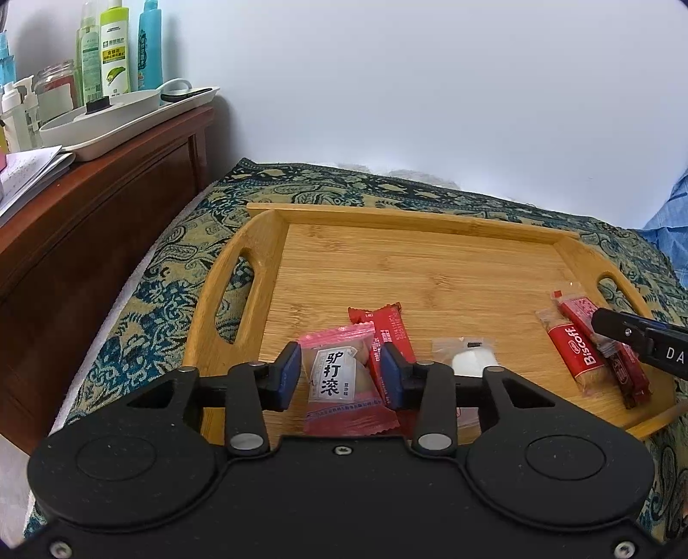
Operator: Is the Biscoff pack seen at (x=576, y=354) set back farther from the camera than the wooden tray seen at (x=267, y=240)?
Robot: no
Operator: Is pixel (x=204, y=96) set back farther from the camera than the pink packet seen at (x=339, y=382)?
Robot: yes
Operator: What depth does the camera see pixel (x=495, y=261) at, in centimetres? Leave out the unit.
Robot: 28.2
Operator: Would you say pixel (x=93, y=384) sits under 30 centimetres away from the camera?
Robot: yes
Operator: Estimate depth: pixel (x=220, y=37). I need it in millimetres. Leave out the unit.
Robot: 391
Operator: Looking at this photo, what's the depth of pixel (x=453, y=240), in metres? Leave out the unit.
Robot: 0.304
